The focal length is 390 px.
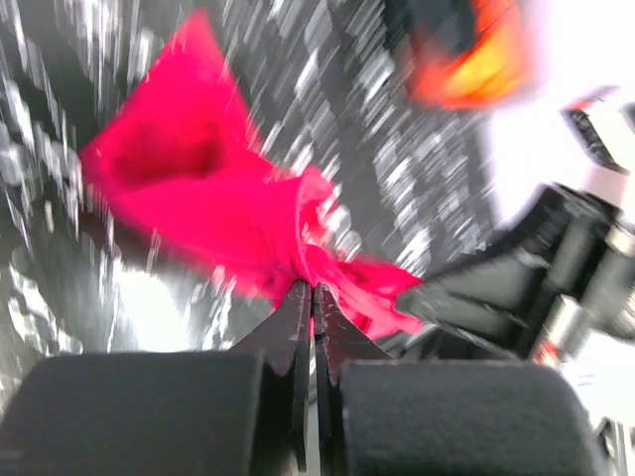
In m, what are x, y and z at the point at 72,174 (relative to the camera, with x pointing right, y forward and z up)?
(-0.223, 0.348, 0.061)

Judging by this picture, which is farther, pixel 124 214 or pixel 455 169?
pixel 455 169

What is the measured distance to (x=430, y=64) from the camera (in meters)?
0.593

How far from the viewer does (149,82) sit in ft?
1.266

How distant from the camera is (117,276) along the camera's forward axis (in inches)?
14.43

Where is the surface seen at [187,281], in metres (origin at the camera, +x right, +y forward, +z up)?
(-0.139, 0.406, -0.042)

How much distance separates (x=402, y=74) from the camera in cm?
61.0

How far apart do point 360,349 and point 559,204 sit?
19.0 centimetres

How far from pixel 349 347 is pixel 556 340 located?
0.593 ft

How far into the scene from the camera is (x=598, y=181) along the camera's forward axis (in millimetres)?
203

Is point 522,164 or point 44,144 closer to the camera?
point 44,144

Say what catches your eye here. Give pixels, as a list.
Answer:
- cloth (228, 208)

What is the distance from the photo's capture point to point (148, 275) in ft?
1.258

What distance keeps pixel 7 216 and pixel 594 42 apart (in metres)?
0.810

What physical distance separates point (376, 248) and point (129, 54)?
0.386m

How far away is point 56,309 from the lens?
337mm

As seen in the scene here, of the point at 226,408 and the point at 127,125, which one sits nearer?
the point at 226,408

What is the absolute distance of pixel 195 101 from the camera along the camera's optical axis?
1.274 ft
